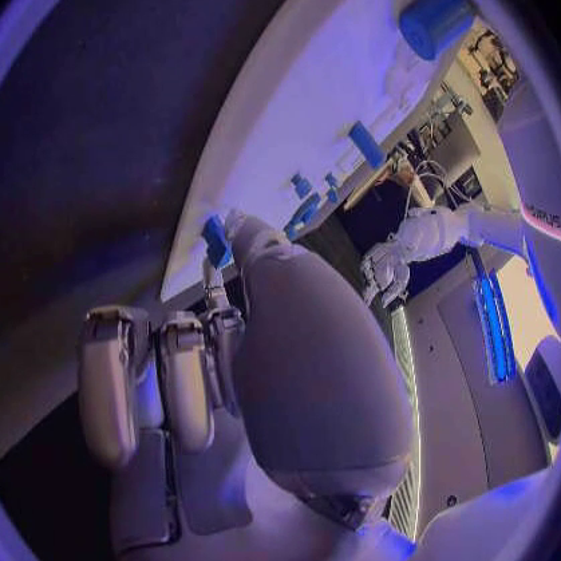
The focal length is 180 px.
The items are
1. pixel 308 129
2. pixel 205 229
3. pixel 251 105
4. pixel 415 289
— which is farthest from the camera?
pixel 415 289

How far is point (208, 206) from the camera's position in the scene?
0.353 feet

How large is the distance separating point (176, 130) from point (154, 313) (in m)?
0.169

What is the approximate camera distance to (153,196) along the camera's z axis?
0.250 ft

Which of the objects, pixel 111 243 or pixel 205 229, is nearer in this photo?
pixel 111 243

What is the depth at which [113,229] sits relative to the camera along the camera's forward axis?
0.066 metres

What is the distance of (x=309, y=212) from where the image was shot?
29.2 cm

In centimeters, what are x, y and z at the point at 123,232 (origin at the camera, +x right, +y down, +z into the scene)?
(-8.4, -2.3, 7.3)

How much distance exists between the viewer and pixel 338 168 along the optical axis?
0.259 m

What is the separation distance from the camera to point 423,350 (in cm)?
176.6

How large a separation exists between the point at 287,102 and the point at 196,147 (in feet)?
0.156

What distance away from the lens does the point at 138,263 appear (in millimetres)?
100

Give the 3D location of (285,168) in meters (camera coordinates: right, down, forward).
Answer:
(0.005, -0.065, 0.122)

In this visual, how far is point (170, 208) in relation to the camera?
9.3 cm

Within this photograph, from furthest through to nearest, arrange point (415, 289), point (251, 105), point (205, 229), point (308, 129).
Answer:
point (415, 289) > point (205, 229) > point (308, 129) > point (251, 105)

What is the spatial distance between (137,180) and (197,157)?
0.108 feet

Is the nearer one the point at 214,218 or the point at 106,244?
the point at 106,244

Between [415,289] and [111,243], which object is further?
[415,289]

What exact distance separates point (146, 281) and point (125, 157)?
0.094 metres

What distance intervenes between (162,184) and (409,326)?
302.7 cm

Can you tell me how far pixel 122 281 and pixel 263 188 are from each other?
0.375ft

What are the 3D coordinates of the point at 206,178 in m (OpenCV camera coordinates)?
(-0.039, -0.045, 0.087)

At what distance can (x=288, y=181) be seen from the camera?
14.2 centimetres
